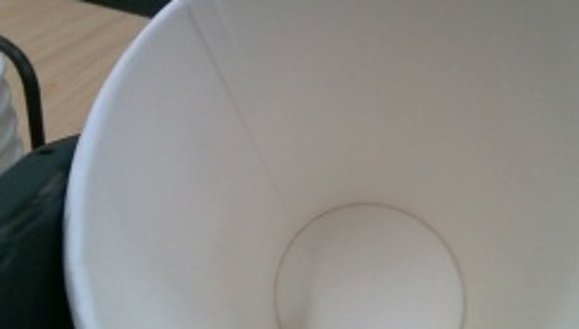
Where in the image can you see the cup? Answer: (389, 218)
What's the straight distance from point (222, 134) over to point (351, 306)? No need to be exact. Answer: 6 centimeters
